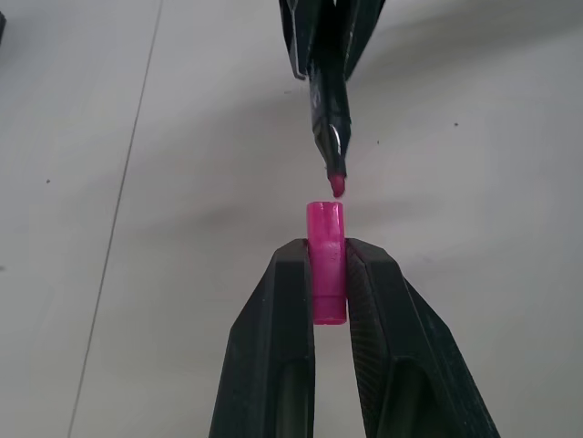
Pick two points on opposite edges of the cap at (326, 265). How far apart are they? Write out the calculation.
Real span ~ 3.3 cm
Opposite edges: (324, 201), (329, 324)
Span in pixels = sqrt((329 - 324)**2 + (324 - 201)**2) = 123 px
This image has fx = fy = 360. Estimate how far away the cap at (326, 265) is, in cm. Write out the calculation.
Distance = focal length * real span / span in pixels = 360 * 3.3 / 123 = 9.7 cm
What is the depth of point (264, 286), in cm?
7.3
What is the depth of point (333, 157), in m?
0.094
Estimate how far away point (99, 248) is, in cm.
21.7
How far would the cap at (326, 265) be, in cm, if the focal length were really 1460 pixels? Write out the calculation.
Distance = focal length * real span / span in pixels = 1460 * 3.3 / 123 = 39.2 cm
